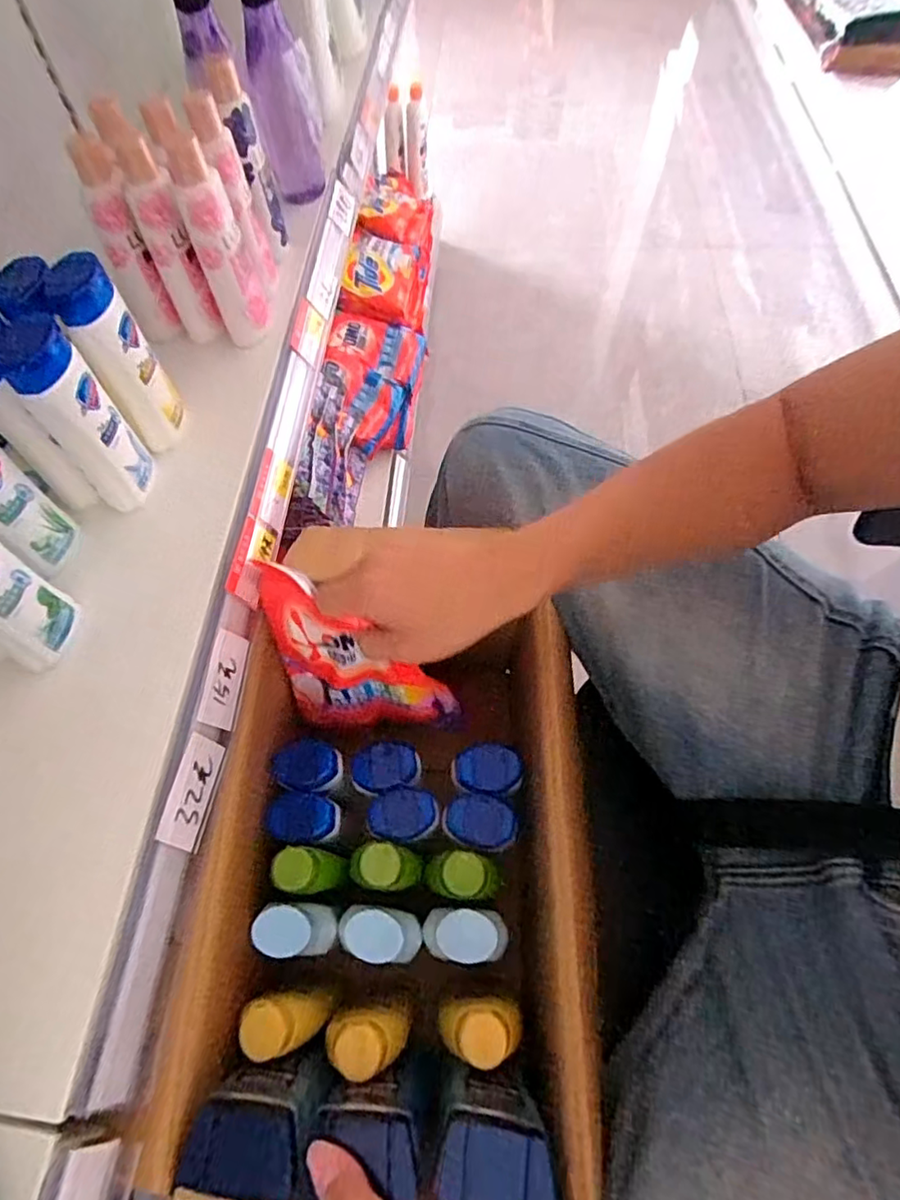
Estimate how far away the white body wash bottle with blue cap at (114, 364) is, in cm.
47.2
